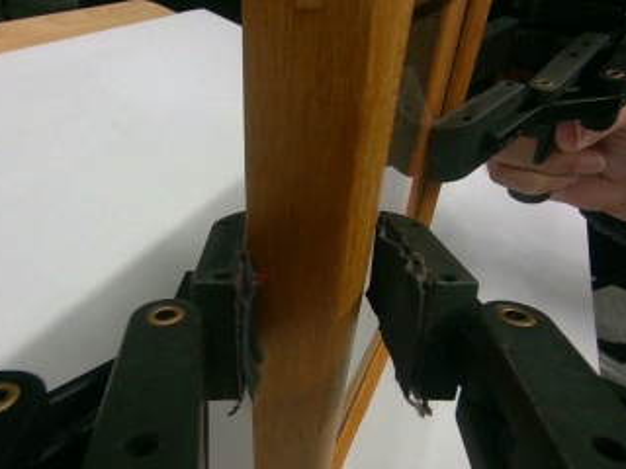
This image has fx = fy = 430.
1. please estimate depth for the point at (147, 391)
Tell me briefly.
The distance between the lens and the point at (147, 391) is 54 millimeters.
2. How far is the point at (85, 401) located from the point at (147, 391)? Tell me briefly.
The 3D distance between the point at (85, 401) and the point at (147, 391) comes to 16 millimeters.
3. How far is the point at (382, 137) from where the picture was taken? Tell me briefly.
The camera sees the point at (382, 137) at a depth of 73 millimeters.
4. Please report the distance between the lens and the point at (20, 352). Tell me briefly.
Relative to the camera, the point at (20, 352) sits at a depth of 173 millimeters.
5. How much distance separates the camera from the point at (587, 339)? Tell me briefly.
In camera coordinates, the point at (587, 339) has a depth of 308 millimeters.
